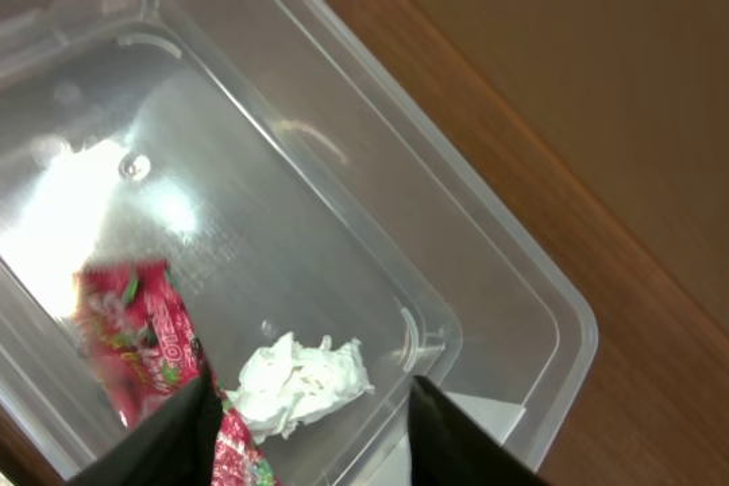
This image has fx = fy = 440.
(1) Would a person facing the camera see the red snack wrapper at (138, 338) to the left of the crumpled white tissue at (300, 386)?
Solution: no
(2) From the camera's view, can you rule out the crumpled white tissue at (300, 386) being to the left of the red snack wrapper at (138, 338)?
Solution: yes
